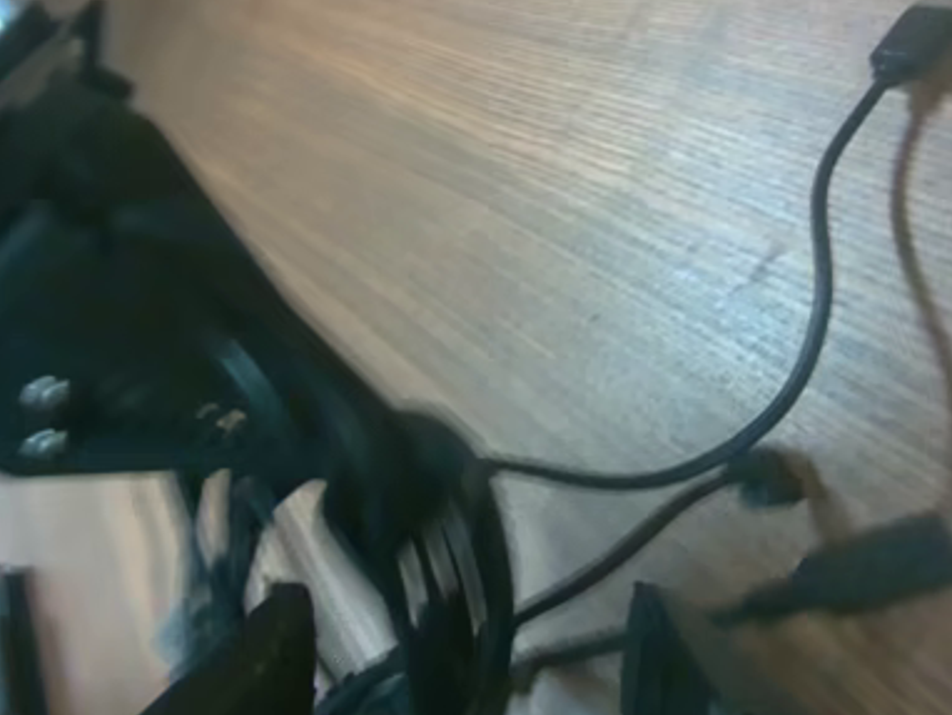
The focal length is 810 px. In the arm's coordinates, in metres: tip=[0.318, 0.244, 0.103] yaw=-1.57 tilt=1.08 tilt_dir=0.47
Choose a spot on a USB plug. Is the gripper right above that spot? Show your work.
USB plug: at (918, 43)
Going straight down, the gripper lands at: (830, 678)
Offset right in the image ≈ 0.053 m
Offset up in the image ≈ 0.143 m
Image right, in the arm's axes = (cos(yaw), sin(yaw)) = (cos(-1.57), sin(-1.57)) = (0.001, -1.000)
Image up, in the arm's axes = (-sin(yaw), cos(yaw)) = (1.000, 0.001)
Move = offset right * image right + offset up * image up = 0.053 * (0.001, -1.000) + 0.143 * (1.000, 0.001) = (0.143, -0.053) m
Goal = tip + move = (0.318, 0.244) + (0.143, -0.053) = (0.461, 0.191) m
Length of the move = sqrt(0.143^2 + (-0.053)^2) = 0.153 m
Lined up (within 0.02 m)? 0.153 >= 0.02, so no
